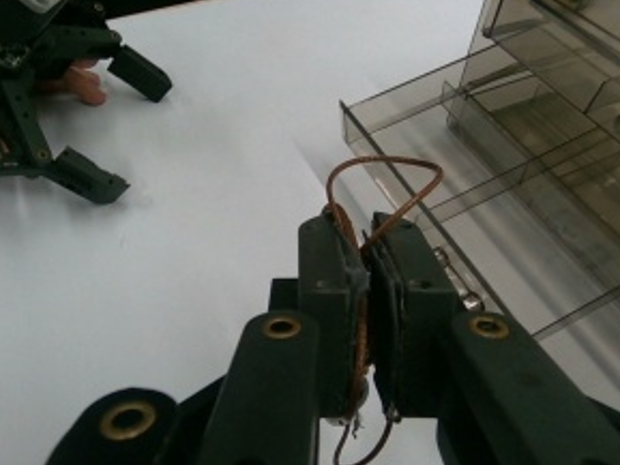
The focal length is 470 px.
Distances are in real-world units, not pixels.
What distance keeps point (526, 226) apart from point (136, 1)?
1117 mm

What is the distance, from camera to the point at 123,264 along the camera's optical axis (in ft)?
0.846

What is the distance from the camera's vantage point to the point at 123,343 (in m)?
0.231

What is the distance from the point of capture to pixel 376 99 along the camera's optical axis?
0.256 metres

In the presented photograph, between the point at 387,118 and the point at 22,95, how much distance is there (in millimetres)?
202

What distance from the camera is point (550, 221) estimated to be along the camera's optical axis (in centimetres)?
26.3

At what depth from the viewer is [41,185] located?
292 mm

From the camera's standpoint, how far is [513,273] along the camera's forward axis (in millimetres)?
253

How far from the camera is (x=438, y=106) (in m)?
0.332

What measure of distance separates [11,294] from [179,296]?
0.089 m

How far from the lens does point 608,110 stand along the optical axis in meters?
0.206

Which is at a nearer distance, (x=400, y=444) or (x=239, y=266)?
(x=400, y=444)

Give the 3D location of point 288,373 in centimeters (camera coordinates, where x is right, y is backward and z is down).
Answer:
(-0.3, -6.2, 1.9)

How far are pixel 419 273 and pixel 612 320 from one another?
209 millimetres

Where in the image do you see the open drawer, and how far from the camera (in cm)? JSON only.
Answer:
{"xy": [462, 196], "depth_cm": 28.2}

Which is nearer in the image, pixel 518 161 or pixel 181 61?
pixel 518 161

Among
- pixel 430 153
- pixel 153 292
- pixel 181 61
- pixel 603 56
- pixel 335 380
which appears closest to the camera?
pixel 335 380

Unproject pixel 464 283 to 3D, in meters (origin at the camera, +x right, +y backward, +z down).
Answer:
(0.066, -0.199, 0.022)
